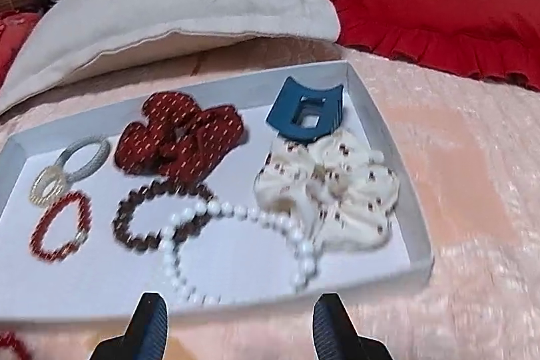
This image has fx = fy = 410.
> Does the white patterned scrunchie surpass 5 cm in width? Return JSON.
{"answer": true}
